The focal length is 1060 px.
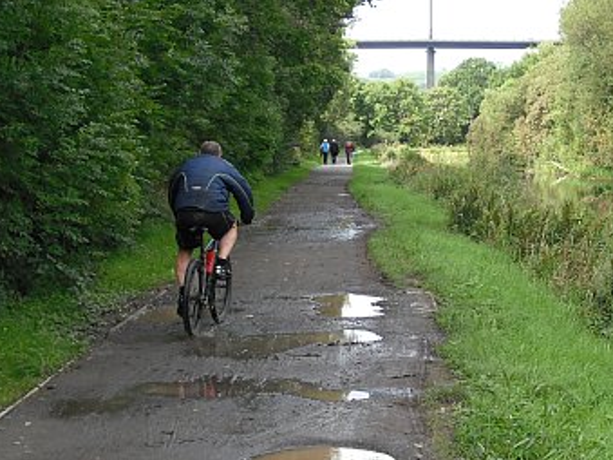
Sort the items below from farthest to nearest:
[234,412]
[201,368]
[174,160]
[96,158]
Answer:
[174,160] > [96,158] > [201,368] > [234,412]

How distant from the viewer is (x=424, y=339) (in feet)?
32.1

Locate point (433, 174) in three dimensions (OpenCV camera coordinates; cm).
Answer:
(390, -170, 3254)

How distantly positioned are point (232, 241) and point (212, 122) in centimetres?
1226

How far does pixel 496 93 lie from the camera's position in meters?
78.9

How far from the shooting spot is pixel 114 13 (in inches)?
504

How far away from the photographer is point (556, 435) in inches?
245

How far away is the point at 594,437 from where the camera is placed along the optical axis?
20.4 feet

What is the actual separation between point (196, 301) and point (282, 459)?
13.2ft

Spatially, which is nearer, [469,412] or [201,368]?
[469,412]

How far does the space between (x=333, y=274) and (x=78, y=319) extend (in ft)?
15.2

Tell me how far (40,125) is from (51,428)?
3959 mm

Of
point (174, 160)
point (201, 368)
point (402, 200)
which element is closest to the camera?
point (201, 368)

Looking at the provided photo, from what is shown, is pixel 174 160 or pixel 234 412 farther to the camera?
pixel 174 160

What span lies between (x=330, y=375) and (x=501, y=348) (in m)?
1.55

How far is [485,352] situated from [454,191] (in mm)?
16923

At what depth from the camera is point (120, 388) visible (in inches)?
316

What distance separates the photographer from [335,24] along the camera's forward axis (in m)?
35.8

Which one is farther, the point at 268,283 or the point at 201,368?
the point at 268,283

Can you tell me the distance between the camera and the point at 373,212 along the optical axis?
25.3 meters

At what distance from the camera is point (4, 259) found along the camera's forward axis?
1052 centimetres

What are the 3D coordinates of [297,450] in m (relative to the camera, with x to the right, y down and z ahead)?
(-0.05, 1.32, 6.40)

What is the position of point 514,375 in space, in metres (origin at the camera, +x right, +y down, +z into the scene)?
(1.55, 1.09, 7.83)
